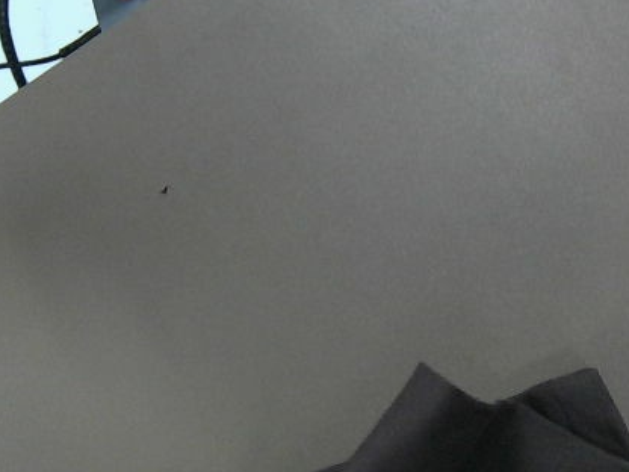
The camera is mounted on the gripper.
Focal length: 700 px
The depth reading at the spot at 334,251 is 11 inches.
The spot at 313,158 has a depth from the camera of 11 inches.
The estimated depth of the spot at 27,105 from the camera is 13 inches.
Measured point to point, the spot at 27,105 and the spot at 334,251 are 7 inches apart.
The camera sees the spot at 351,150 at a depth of 11 inches.
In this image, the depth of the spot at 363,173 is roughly 11 inches.
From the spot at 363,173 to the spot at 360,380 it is 3 inches.
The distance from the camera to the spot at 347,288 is 11 inches.
